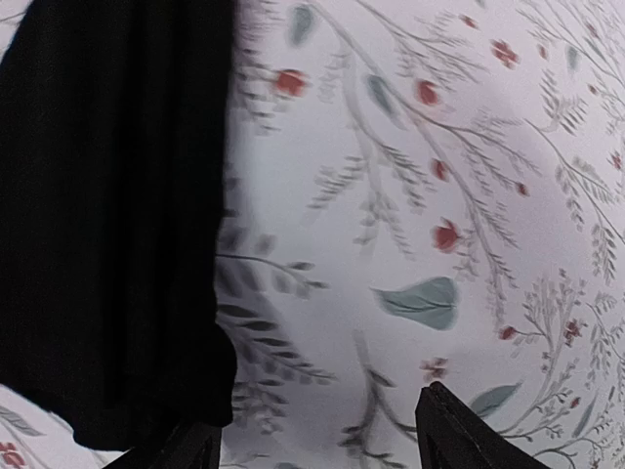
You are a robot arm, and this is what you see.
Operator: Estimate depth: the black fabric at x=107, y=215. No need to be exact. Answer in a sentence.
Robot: It's 8 centimeters away.
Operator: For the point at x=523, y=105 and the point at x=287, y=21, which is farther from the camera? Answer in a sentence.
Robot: My answer is the point at x=523, y=105.
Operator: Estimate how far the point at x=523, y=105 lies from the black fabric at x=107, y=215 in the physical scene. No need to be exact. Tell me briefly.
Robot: 17 centimeters or so.
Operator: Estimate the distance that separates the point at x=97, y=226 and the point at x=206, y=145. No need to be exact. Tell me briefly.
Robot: Roughly 4 centimeters in a straight line.
